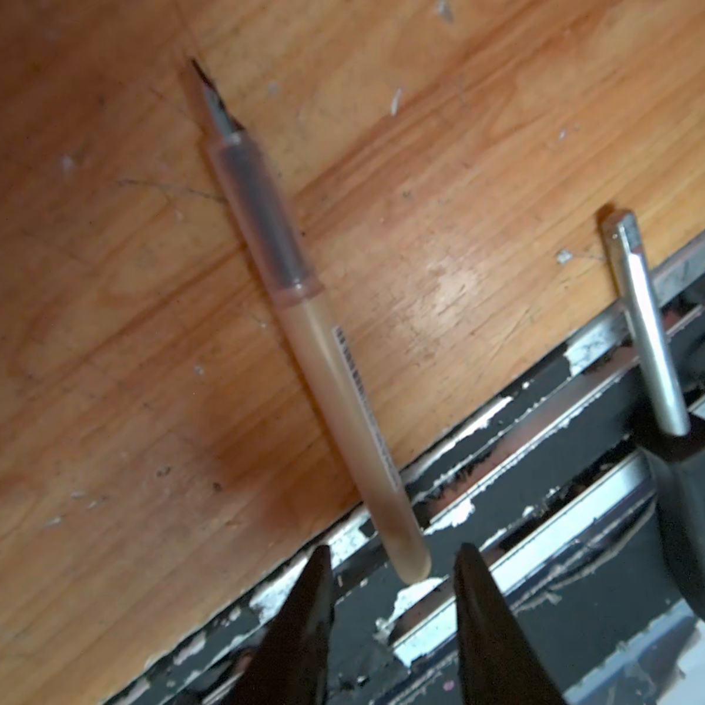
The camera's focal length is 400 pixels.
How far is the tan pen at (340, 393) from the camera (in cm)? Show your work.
Real size ~ 13.1 cm
Edge pixels: (197, 65), (422, 579)
Size in pixels = sqrt((422 - 197)**2 + (579 - 65)**2) = 561 px
Distance = focal length * real size / size in pixels = 400 * 13.1 / 561 = 9.3 cm
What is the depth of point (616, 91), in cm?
9.4
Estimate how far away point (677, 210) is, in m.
0.105
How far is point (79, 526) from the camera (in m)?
0.094
